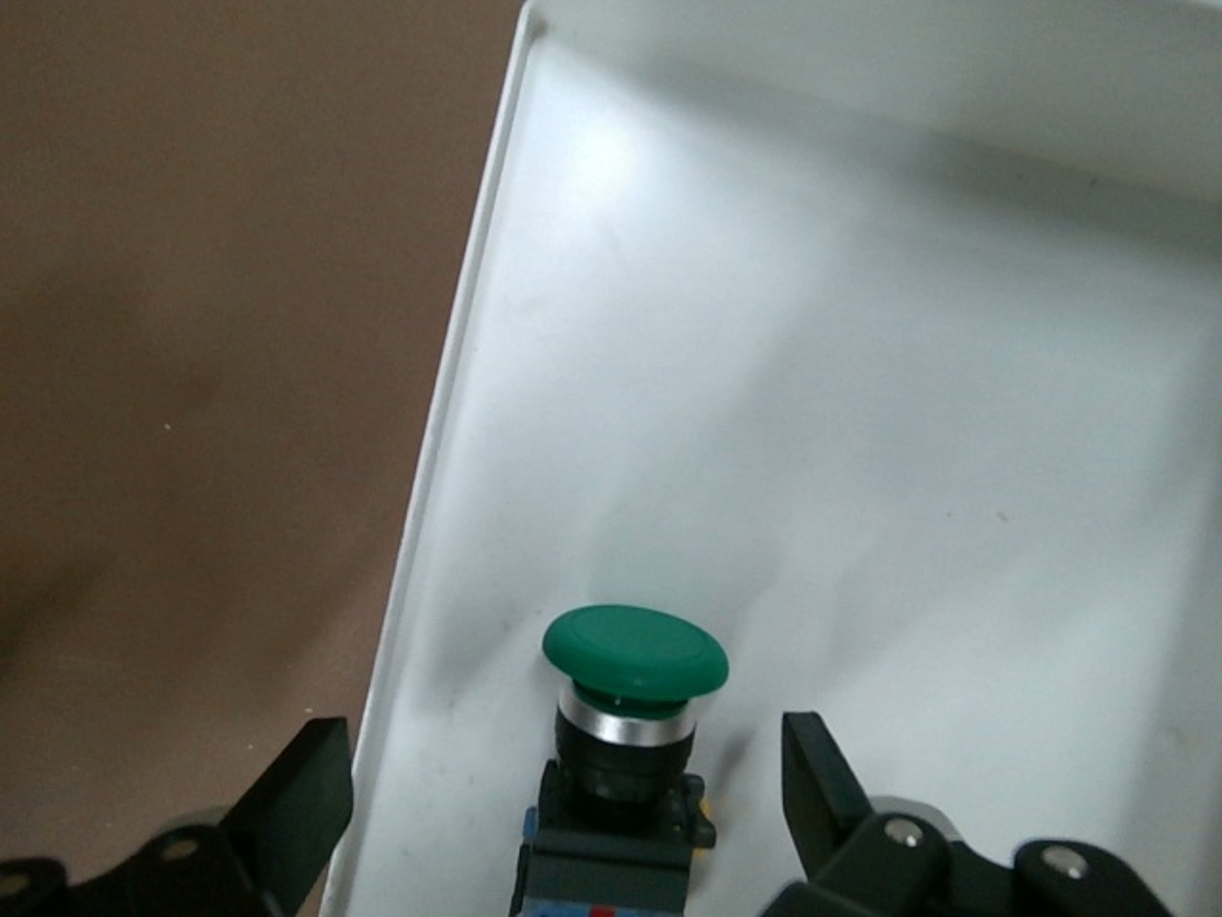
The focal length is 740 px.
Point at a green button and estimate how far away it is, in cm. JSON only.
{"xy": [634, 661], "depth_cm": 14.6}
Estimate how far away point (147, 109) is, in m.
0.236
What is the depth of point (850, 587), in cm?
17.8
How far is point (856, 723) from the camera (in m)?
0.180
